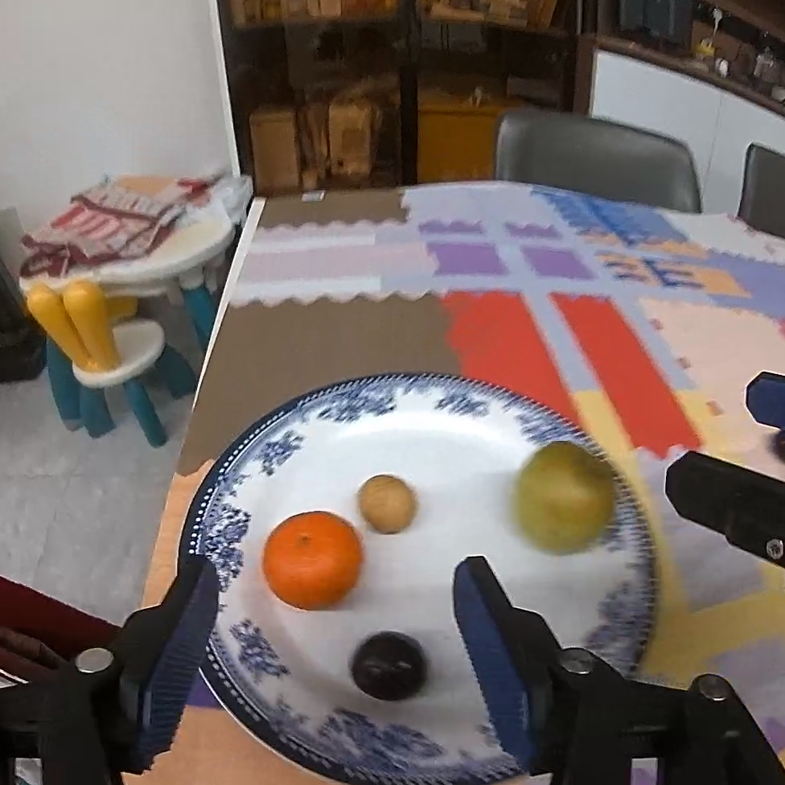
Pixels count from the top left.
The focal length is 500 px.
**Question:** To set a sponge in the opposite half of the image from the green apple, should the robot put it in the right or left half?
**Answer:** left

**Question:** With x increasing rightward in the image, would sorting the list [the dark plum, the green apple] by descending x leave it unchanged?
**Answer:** no

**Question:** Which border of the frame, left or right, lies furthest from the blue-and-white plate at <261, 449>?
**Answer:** right

